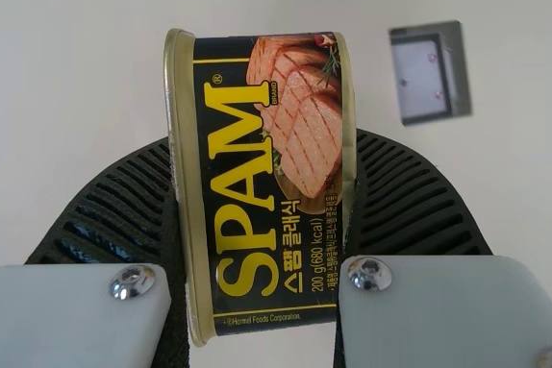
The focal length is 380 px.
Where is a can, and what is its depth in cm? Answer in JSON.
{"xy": [269, 178], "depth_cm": 9.4}
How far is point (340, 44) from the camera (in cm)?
9.5
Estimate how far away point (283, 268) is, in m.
0.097
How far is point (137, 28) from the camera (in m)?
0.201
